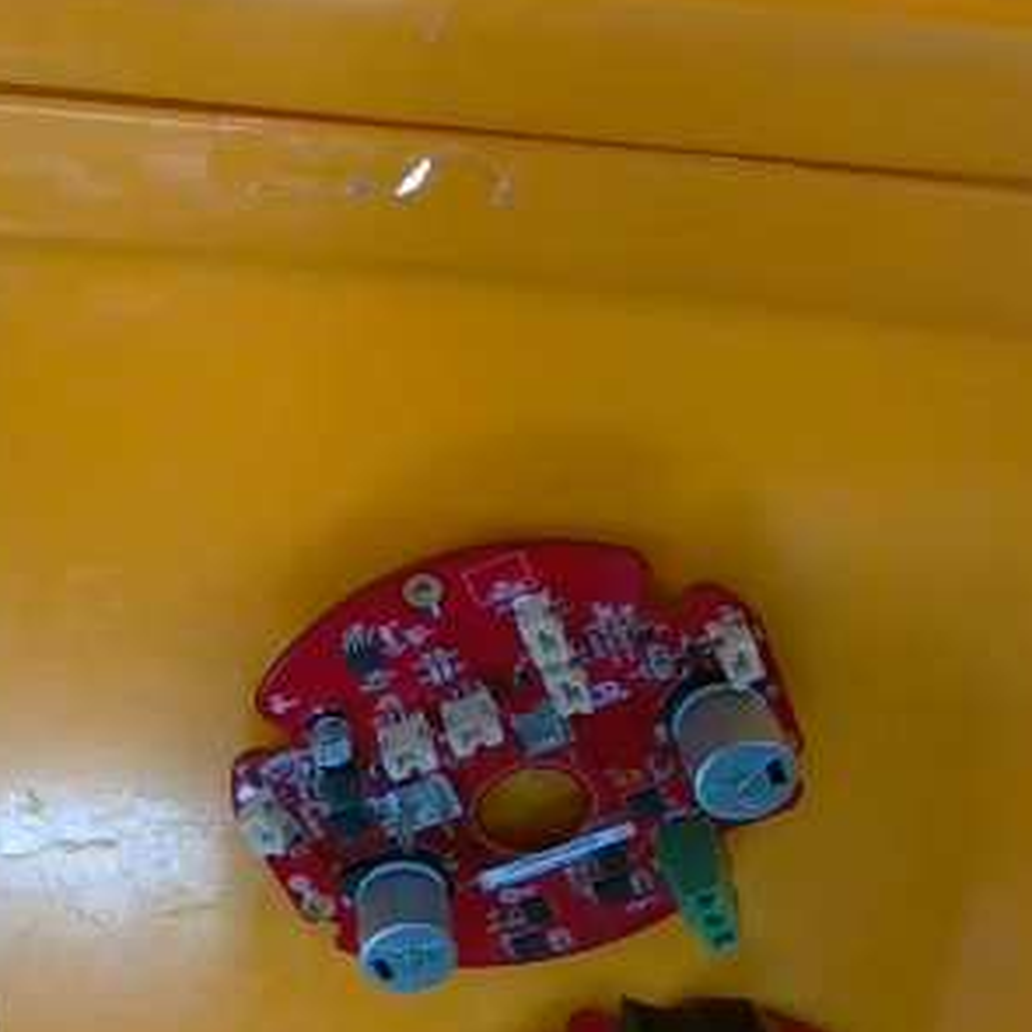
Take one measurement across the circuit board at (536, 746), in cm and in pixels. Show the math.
Physical size: about 9.1 cm
Opposite edges: (239, 821), (782, 685)
Size in the image = sqrt((782 - 239)^2 + (821 - 685)^2) = 560 px
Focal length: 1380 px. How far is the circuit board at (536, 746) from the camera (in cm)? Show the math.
Depth = focal length * physical size / size in the image = 1380 * 9.1 / 560 = 22.4 cm
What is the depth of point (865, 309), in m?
0.145
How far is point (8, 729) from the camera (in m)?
0.238
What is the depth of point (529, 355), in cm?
21.4
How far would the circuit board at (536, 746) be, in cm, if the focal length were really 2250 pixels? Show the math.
Depth = focal length * physical size / size in the image = 2250 * 9.1 / 560 = 36.6 cm
